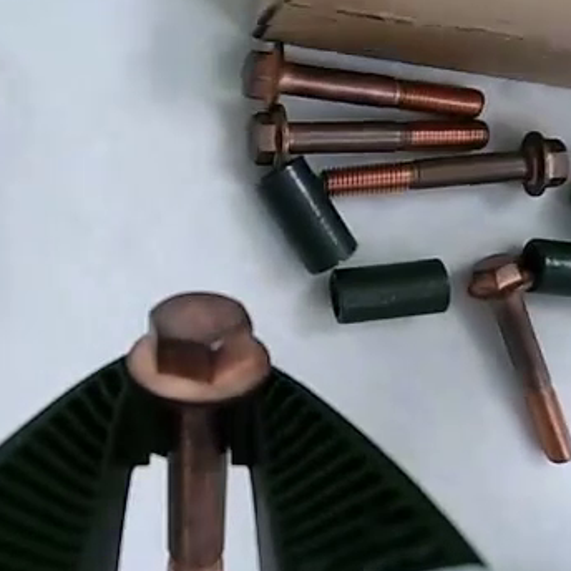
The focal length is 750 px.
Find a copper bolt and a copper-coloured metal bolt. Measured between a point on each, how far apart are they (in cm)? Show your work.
Copper bolt: pixel (502, 281), depth: about 23.2 cm
Copper-coloured metal bolt: pixel (269, 77), depth: about 22.3 cm
Gap in the image plane: about 9.4 cm
Depth gap = 23.2 - 22.3 = 0.9 cm
Total distance = sqrt(gap in the image plane^2 + depth gap^2) = sqrt(9.4^2 + 0.9^2) = 9.4 cm
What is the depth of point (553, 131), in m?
0.244
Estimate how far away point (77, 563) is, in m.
0.085
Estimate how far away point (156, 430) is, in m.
0.116
